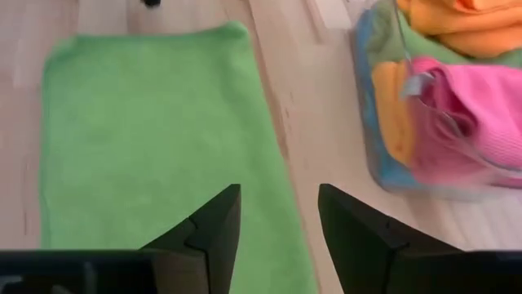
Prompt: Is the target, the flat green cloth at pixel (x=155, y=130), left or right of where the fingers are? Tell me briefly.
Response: Left for the flat green cloth.

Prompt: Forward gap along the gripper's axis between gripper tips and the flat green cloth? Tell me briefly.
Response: About 5.1 inches.

